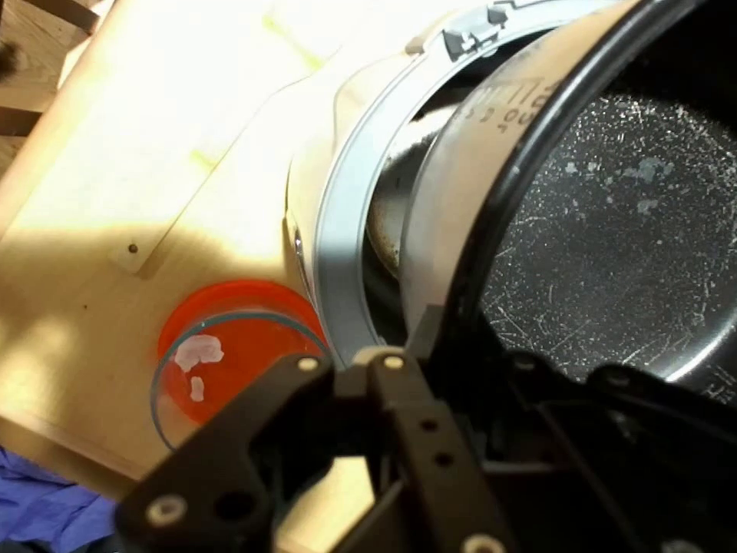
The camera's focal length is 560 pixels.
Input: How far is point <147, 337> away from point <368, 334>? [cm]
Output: about 27.6cm
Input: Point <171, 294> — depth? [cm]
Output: about 49.1cm
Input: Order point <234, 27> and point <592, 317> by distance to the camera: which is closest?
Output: point <592, 317>
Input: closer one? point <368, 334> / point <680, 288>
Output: point <680, 288>
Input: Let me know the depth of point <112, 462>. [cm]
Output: about 53.3cm
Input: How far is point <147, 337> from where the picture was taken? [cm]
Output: about 49.9cm
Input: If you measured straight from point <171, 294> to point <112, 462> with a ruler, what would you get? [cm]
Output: about 18.4cm
